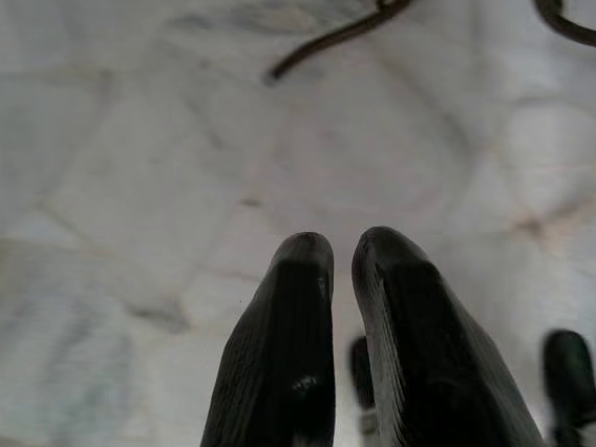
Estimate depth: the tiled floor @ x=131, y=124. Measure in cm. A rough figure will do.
around 82 cm
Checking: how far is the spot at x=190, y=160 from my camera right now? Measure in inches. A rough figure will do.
around 32 in
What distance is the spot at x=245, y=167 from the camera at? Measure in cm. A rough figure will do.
around 79 cm
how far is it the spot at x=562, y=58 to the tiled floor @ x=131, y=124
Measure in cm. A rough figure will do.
around 82 cm
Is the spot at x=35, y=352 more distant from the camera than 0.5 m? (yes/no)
yes
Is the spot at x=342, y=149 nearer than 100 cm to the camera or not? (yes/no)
yes
